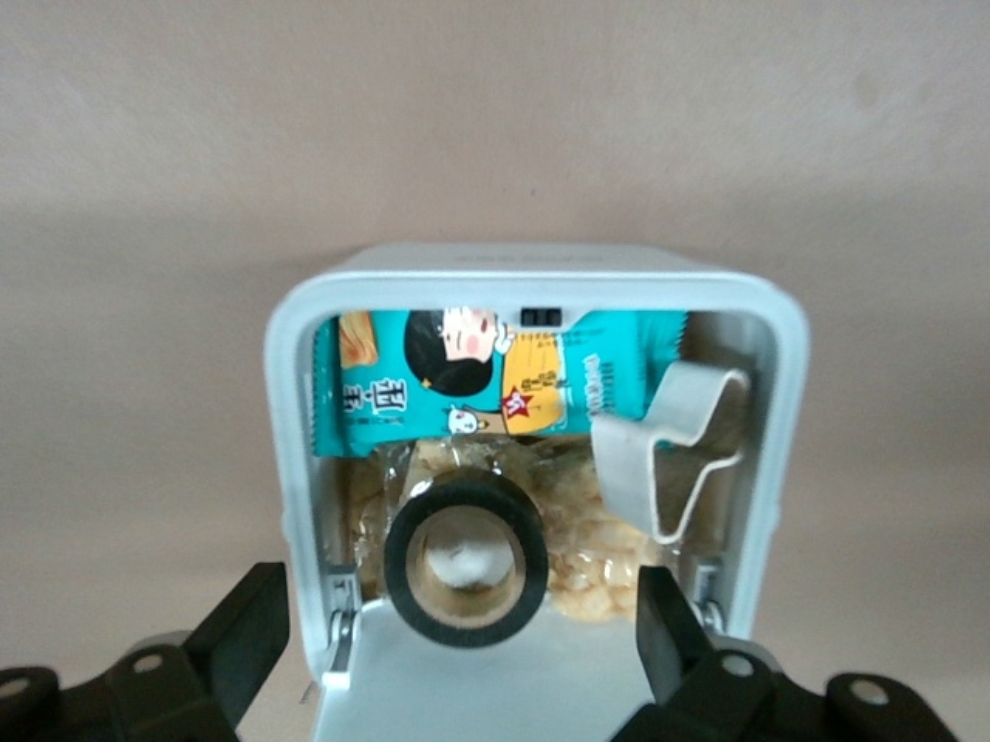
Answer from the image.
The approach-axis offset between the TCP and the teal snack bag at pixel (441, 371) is 1.8 centimetres.
